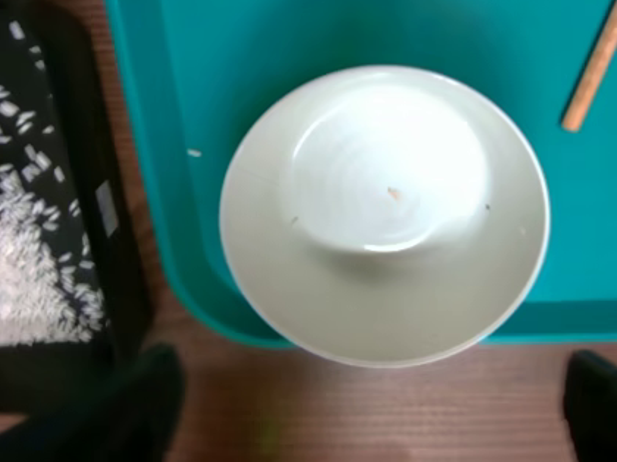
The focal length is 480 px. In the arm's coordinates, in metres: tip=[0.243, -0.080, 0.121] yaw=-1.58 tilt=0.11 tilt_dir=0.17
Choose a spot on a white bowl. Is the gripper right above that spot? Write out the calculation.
White bowl: pixel (384, 204)
Going straight down, the gripper lands at: (378, 180)
Offset right in the image ~ 0.003 m
Offset up in the image ~ -0.012 m
Image right, in the arm's axes = (cos(yaw), sin(yaw)) = (cos(-1.58), sin(-1.58)) = (-0.009, -1.000)
Image up, in the arm's axes = (-sin(yaw), cos(yaw)) = (1.000, -0.009)
Move = offset right * image right + offset up * image up = 0.003 * (-0.009, -1.000) + (-0.012) * (1.000, -0.009) = (-0.012, -0.003) m
New position = tip + move = (0.243, -0.080) + (-0.012, -0.003) = (0.231, -0.083) m
Distance to move = sqrt((-0.012)**2 + (-0.003)**2) = 0.012 m
Lined up (within 0.02 m)? 0.012 < 0.02, so yes
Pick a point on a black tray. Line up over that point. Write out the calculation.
Black tray: pixel (18, 379)
Going straight down, the gripper lands at: (378, 180)
Offset right in the image ~ -0.186 m
Offset up in the image ~ -0.109 m
Image right, in the arm's axes = (cos(yaw), sin(yaw)) = (cos(-1.58), sin(-1.58)) = (-0.009, -1.000)
Image up, in the arm's axes = (-sin(yaw), cos(yaw)) = (1.000, -0.009)
Move = offset right * image right + offset up * image up = -0.186 * (-0.009, -1.000) + (-0.109) * (1.000, -0.009) = (-0.107, 0.187) m
New position = tip + move = (0.243, -0.080) + (-0.107, 0.187) = (0.136, 0.107) m
Distance to move = sqrt((-0.107)**2 + 0.187**2) = 0.215 m
Lined up before the move (within 0.02 m)? 0.215 >= 0.02, so no
